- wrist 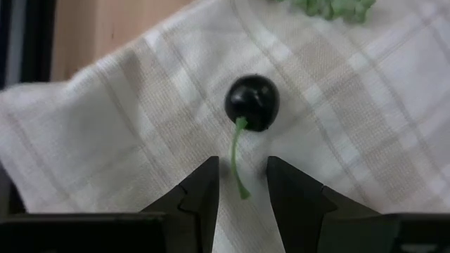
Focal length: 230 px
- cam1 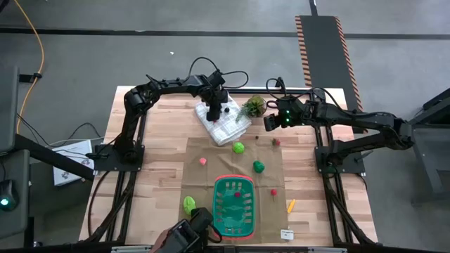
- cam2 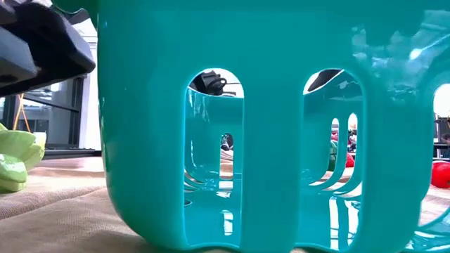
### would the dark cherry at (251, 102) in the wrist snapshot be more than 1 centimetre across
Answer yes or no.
yes

